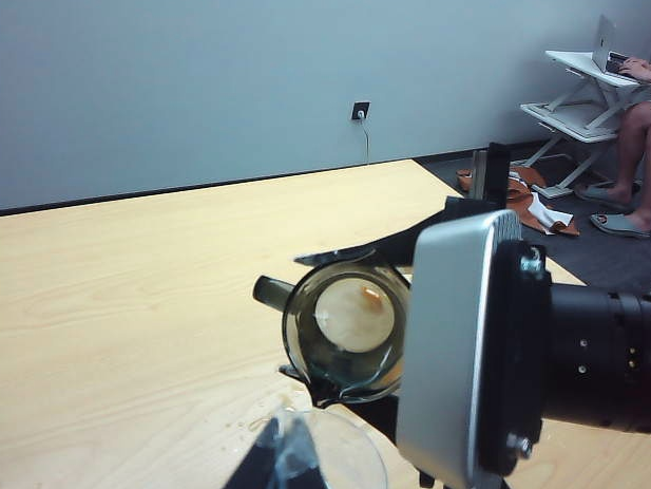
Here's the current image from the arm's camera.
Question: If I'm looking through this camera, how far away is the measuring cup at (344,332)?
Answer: About 0.22 m.

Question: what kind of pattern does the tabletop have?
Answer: it has a light wood grain pattern.

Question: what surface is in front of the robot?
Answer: a light wooden table

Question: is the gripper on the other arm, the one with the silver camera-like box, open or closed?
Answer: it's partly open, with its fingers around a dark see-through jug.

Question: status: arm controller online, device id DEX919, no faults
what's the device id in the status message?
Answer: DEX919

